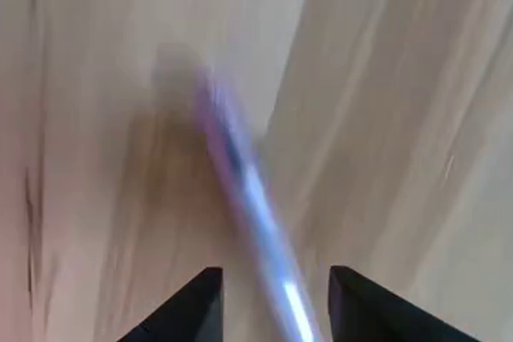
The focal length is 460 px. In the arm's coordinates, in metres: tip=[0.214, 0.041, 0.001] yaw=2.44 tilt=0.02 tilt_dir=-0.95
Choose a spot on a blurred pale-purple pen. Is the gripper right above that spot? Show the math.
Blurred pale-purple pen: at (257, 240)
Where the gripper would land: (279, 257)
Gap right in the image ≈ -0.007 m
Gap up in the image ≈ 0.005 m
Image right, in the arm's axes = (cos(yaw), sin(yaw)) = (cos(2.44), sin(2.44)) = (-0.764, 0.645)
Image up, in the arm's axes = (-sin(yaw), cos(yaw)) = (-0.645, -0.764)
Move = gap right * image right + gap up * image up = -0.007 * (-0.764, 0.645) + 0.005 * (-0.645, -0.764) = (0.002, -0.008) m
New position = tip + move = (0.214, 0.041) + (0.002, -0.008) = (0.216, 0.033) m
Length of the move = sqrt(0.002^2 + (-0.008)^2) = 0.008 m
Lined up (within 0.02 m)? 0.008 < 0.02, so yes
